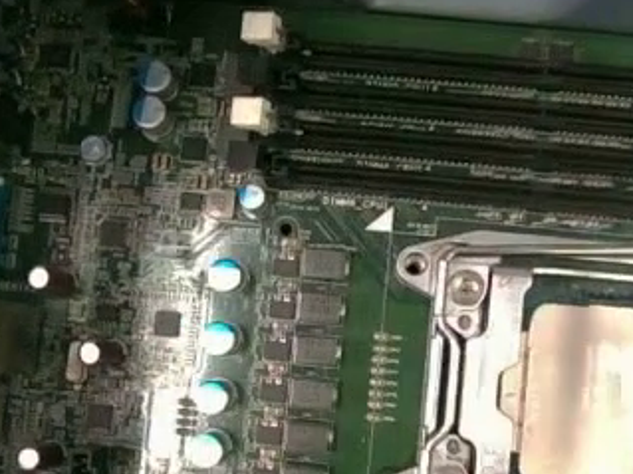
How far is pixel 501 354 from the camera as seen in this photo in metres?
0.183

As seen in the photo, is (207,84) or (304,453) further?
(207,84)

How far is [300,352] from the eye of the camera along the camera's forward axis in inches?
7.34

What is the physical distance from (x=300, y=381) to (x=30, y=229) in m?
0.079

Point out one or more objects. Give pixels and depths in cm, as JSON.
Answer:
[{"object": "cpu", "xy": [604, 395], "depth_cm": 17.8}]

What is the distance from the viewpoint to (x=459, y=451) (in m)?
0.183

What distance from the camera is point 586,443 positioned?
176 mm

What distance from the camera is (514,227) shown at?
0.630ft

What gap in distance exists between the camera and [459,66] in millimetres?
198

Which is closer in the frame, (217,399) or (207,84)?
(217,399)

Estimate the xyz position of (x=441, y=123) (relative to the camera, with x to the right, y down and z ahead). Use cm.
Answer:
(3.1, -2.8, 19.8)

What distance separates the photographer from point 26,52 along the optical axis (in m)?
0.211

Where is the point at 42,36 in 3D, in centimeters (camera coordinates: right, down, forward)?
(-7.0, -5.1, 21.2)

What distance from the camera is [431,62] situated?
198mm

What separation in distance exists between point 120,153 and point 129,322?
0.043m

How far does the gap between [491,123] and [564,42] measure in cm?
2.8

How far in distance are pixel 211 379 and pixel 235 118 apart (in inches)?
2.43
